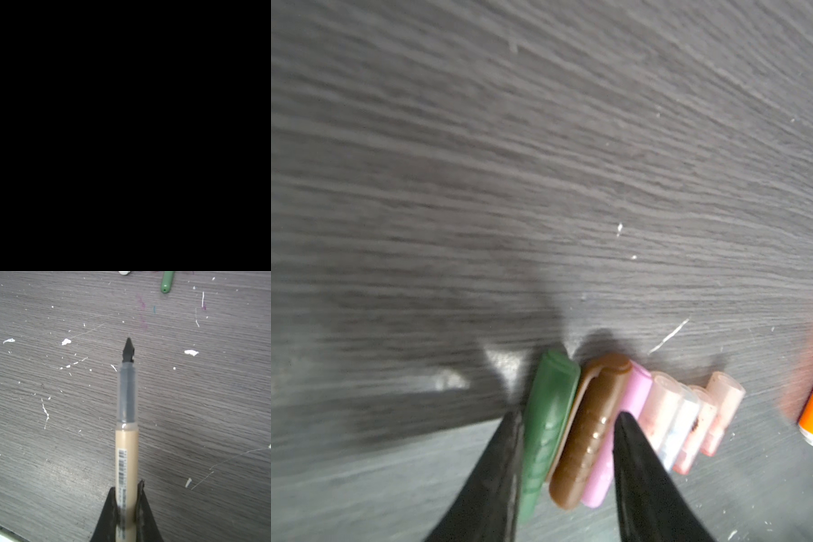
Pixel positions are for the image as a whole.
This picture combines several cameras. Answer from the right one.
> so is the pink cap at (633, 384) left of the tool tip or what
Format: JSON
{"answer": false}
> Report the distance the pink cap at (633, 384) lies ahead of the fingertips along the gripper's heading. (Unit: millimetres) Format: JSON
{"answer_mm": 17}
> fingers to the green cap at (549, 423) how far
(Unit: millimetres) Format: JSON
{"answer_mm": 5}
